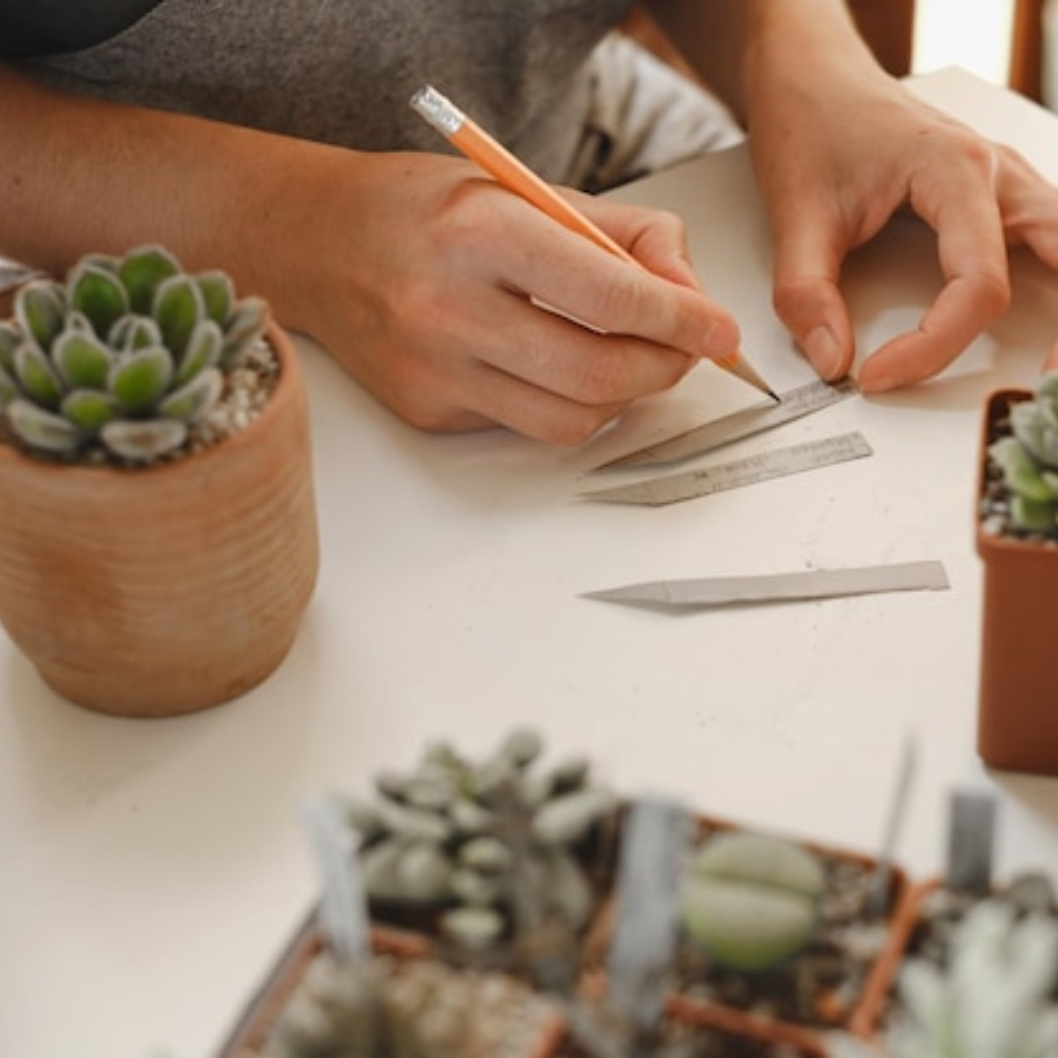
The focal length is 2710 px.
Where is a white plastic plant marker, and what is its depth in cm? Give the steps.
Position in the image: (782, 584)
Opposite edges: (584, 597), (945, 574)
Size in pixels = sqrt((945 - 584)^2 + (597 - 574)^2) = 362 px
True size ≈ 9.6 cm
Distance = focal length * true size / size in pixels = 2710 * 9.6 / 362 = 71.9 cm
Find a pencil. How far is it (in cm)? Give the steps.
Position in the image: (539, 194)
Opposite edges: (417, 92), (777, 394)
Size in pixels = sqrt((777 - 417)^2 + (394 - 92)^2) = 470 px
True size ≈ 13.1 cm
Distance = focal length * true size / size in pixels = 2710 * 13.1 / 470 = 75.5 cm
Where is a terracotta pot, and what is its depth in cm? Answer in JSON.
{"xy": [148, 556], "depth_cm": 64.7}
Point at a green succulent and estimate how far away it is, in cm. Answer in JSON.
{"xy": [115, 356], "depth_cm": 64.0}
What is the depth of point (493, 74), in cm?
95.4
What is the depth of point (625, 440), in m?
0.777
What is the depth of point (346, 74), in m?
0.899
